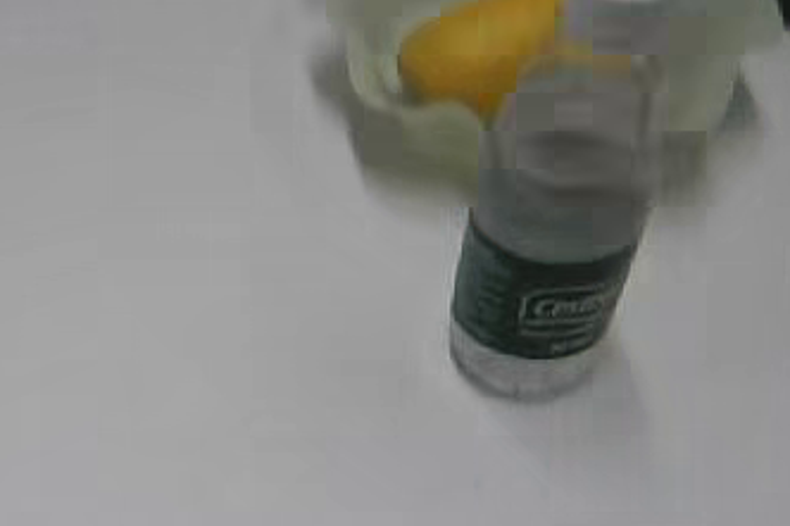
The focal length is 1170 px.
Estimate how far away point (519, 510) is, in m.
0.43
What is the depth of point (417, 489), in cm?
43.7
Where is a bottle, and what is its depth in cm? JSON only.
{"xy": [569, 151], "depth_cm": 37.1}
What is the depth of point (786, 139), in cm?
55.2
